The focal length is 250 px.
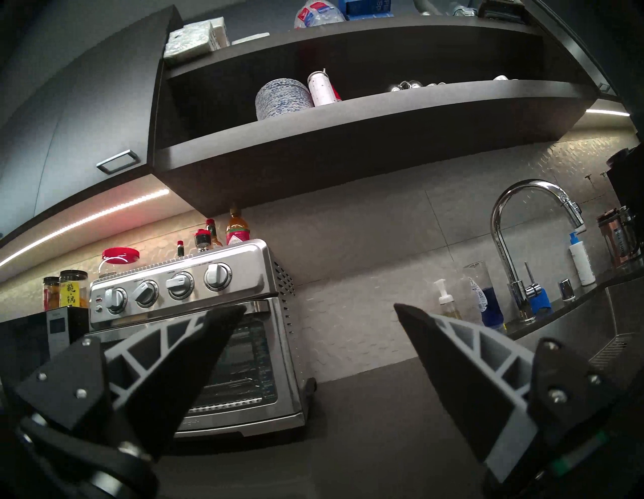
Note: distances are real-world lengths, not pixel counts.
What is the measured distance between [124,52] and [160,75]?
0.316m

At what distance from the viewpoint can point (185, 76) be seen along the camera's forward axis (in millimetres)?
699

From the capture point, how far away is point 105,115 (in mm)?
602

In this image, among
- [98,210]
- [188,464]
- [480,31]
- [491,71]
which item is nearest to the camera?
[188,464]

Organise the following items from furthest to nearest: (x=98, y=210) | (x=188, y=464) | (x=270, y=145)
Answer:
1. (x=98, y=210)
2. (x=270, y=145)
3. (x=188, y=464)

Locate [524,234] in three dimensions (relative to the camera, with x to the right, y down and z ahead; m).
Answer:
(0.736, -0.032, 0.784)

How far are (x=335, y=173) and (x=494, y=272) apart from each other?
0.625 meters

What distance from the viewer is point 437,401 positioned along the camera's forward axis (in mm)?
356

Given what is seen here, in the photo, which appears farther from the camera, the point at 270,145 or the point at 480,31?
the point at 480,31

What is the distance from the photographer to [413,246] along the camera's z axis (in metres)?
0.798

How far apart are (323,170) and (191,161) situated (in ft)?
1.241

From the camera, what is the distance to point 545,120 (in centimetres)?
73.3

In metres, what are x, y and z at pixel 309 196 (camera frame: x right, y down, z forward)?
(-0.035, -0.167, 0.865)

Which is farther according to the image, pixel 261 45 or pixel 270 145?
pixel 261 45

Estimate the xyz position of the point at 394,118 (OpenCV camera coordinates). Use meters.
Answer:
(0.197, -0.325, 0.611)

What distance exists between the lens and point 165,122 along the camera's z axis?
64.4 centimetres

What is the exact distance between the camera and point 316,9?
0.767m

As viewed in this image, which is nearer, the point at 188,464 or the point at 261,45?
the point at 188,464

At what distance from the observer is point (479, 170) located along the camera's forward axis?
86.6 centimetres

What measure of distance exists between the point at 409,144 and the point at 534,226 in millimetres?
573

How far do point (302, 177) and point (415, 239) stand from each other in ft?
1.394

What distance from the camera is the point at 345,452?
282mm

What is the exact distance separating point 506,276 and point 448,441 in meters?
0.709
